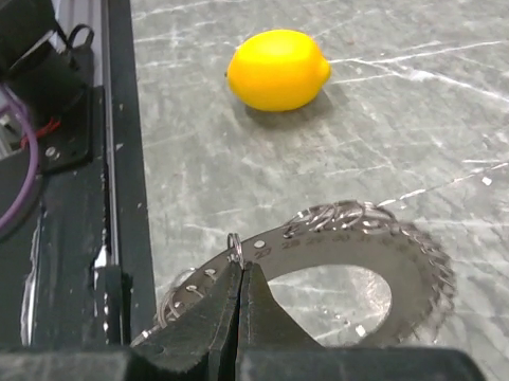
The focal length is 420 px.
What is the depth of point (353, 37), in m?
0.410
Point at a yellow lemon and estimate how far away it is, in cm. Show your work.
Pixel: (278, 69)
Opposite edges: (234, 93), (320, 50)
Size in pixels = √((320 − 234)² + (93 − 50)²) = 96 px
Actual size ≈ 8.0 cm
Distance = focal length × actual size ÷ size in pixels = 420 × 8.0 ÷ 96 = 35.0 cm
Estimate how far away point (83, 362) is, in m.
0.033
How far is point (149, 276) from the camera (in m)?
0.323
